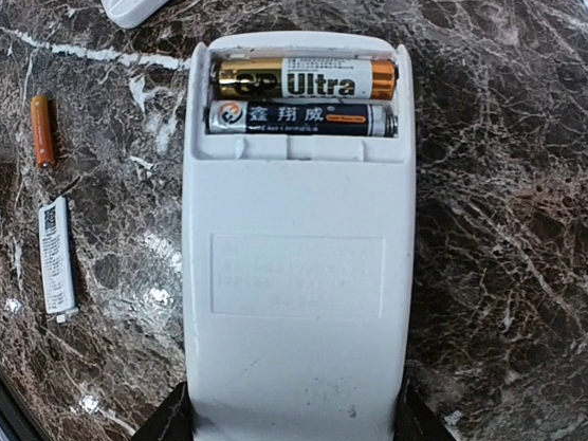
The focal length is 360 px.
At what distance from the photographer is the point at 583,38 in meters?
0.097

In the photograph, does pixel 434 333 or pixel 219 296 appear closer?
pixel 219 296

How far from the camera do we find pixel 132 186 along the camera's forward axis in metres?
0.144

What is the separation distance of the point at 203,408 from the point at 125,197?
0.329 ft

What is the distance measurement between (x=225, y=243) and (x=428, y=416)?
6.3cm

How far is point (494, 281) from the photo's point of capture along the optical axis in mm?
106

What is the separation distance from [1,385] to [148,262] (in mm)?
174

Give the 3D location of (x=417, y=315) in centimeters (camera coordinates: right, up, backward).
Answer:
(4.1, -3.1, -11.2)

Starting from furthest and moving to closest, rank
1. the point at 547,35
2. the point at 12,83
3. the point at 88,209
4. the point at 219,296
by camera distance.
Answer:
the point at 12,83, the point at 88,209, the point at 547,35, the point at 219,296

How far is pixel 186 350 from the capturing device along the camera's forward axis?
0.080 meters

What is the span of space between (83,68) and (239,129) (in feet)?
0.458

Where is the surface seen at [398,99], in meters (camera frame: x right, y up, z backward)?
(0.024, 0.028, -0.079)

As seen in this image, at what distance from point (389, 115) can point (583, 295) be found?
0.311ft

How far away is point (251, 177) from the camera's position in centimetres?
7.7

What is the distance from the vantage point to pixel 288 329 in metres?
0.077

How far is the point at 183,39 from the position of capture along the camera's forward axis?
14.1 centimetres

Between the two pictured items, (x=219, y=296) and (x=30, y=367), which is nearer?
(x=219, y=296)

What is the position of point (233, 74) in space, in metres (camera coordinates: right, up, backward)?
(-0.015, 0.035, -0.082)

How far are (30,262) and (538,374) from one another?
9.56 inches

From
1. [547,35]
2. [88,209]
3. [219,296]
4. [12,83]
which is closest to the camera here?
[219,296]

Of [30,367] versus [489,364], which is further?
[30,367]

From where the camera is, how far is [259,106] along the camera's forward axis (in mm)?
81

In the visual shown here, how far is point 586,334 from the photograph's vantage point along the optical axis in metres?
0.095
